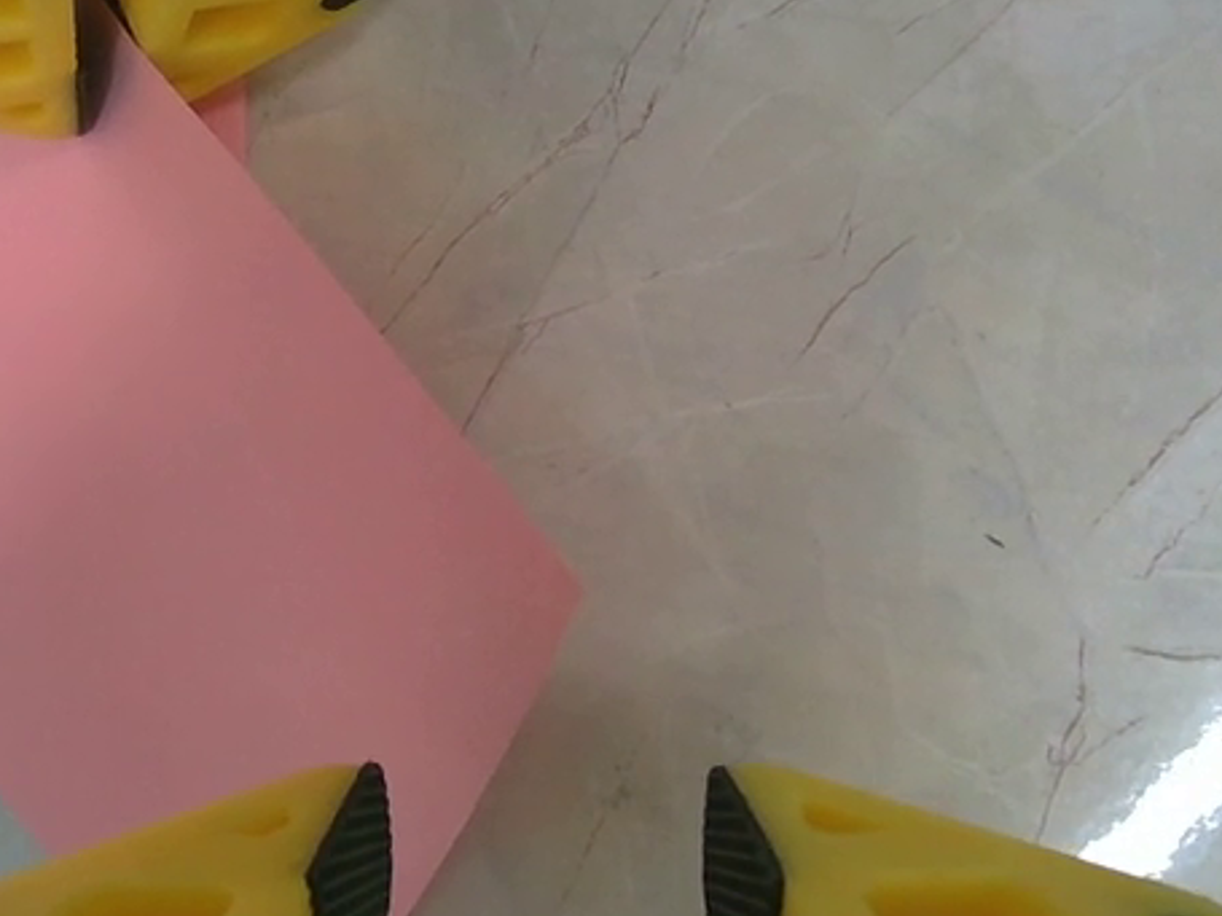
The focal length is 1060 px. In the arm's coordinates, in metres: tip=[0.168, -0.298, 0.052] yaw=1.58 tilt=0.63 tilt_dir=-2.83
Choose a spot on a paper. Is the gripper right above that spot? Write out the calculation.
Paper: at (95, 444)
Spot straight below the gripper: (608, 750)
Gap right in the image ~ -0.068 m
Gap up in the image ~ 0.040 m
Image right, in the arm's axes = (cos(yaw), sin(yaw)) = (cos(1.58), sin(1.58)) = (-0.009, 1.000)
Image up, in the arm's axes = (-sin(yaw), cos(yaw)) = (-1.000, -0.009)
Move = gap right * image right + gap up * image up = -0.068 * (-0.009, 1.000) + 0.040 * (-1.000, -0.009) = (-0.039, -0.068) m
New position = tip + move = (0.168, -0.298) + (-0.039, -0.068) = (0.129, -0.366) m
Length of the move = sqrt((-0.039)**2 + (-0.068)**2) = 0.078 m
Lined up (within 0.02 m)? 0.078 >= 0.02, so no
